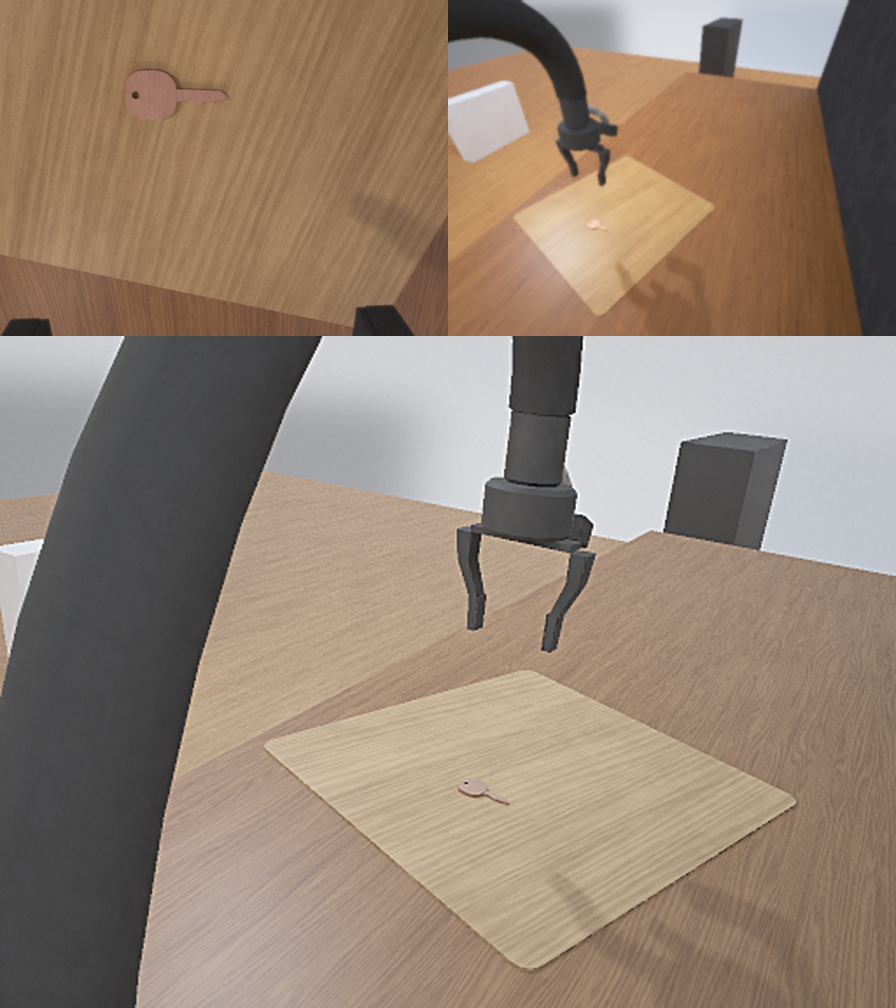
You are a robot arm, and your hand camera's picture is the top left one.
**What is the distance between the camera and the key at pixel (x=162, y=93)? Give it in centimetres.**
22.6 centimetres

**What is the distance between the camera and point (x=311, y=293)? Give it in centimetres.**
29.4 centimetres

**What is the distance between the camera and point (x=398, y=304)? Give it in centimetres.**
30.6 centimetres

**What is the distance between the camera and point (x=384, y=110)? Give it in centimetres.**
24.2 centimetres

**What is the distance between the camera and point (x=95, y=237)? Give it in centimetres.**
26.4 centimetres

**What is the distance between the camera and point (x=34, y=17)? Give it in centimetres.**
20.9 centimetres

